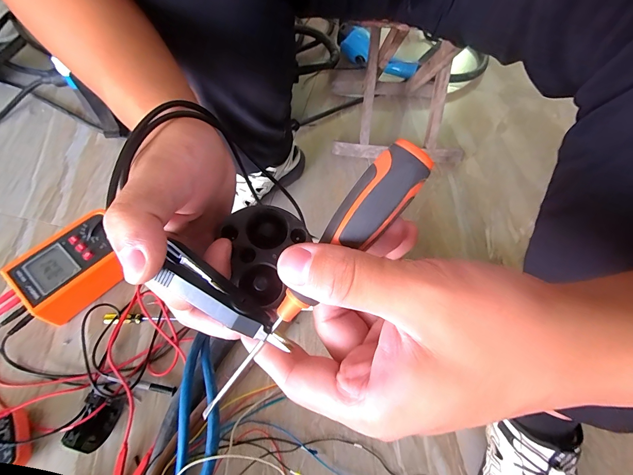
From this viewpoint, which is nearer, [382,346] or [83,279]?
[382,346]

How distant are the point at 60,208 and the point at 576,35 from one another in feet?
2.470

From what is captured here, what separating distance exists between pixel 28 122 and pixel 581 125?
981mm

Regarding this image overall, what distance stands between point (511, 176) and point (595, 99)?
0.551 m

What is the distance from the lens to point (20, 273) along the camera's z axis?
18.23 inches

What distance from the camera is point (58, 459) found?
401mm

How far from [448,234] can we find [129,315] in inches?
21.61

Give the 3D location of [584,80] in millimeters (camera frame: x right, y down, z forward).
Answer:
(166, -97, 199)

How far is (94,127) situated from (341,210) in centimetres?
79.6

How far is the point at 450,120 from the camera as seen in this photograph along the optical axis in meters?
0.765

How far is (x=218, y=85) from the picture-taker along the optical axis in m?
0.329

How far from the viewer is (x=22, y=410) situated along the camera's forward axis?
40.3 centimetres

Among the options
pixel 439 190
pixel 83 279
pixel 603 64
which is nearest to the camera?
pixel 603 64

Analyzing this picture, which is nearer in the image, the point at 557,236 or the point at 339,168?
the point at 557,236

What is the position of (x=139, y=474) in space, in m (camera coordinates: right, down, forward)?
(-0.210, 0.281, 0.382)

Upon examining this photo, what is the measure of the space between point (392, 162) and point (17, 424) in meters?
0.545

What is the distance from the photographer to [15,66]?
2.426ft

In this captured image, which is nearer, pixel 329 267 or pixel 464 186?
pixel 329 267

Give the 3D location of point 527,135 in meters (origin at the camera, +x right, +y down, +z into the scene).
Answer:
(0.496, -0.240, 0.754)

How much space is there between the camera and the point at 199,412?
0.400 metres

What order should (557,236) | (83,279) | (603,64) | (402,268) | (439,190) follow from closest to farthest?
1. (402,268)
2. (603,64)
3. (557,236)
4. (83,279)
5. (439,190)

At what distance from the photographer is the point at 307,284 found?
0.413ft

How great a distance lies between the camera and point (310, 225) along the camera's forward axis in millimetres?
598
